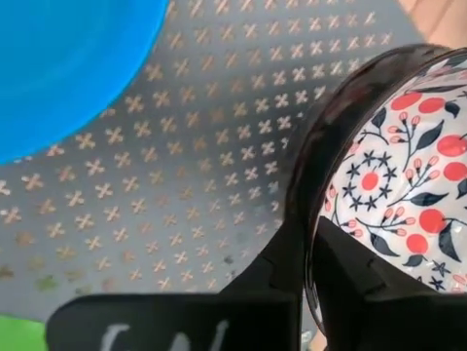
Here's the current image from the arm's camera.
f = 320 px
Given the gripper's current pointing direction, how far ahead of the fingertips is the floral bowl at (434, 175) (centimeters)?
5.3 cm
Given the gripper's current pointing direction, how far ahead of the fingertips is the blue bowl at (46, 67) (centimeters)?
1.1 cm
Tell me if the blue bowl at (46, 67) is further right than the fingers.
Nope
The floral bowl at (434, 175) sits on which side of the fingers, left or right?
Right
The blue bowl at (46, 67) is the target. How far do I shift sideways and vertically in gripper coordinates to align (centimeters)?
Left 8.7 cm, then up 5.5 cm
